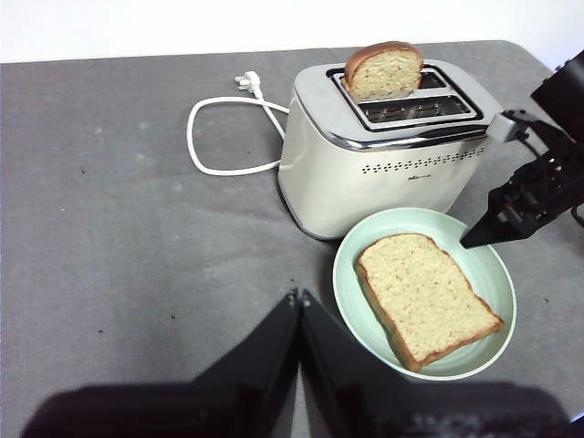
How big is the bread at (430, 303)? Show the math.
Actual size: about 14.8 cm
Opposite edges: (395, 235), (455, 349)
Size in pixels = sqrt((455 - 395)^2 + (349 - 235)^2) = 129 px
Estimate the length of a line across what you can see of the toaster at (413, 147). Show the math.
Actual size: about 24.9 cm
Opposite edges: (282, 154), (487, 144)
Size in pixels = sqrt((487 - 282)^2 + (154 - 144)^2) = 205 px
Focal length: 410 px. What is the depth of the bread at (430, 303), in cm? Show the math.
Distance = focal length * actual size / size in pixels = 410 * 14.8 / 129 = 47.0 cm
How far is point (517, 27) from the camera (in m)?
1.065
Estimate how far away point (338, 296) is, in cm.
45.0
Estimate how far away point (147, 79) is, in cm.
72.2
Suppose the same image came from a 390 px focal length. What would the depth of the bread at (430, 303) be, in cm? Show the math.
Distance = focal length * actual size / size in pixels = 390 * 14.8 / 129 = 44.7 cm
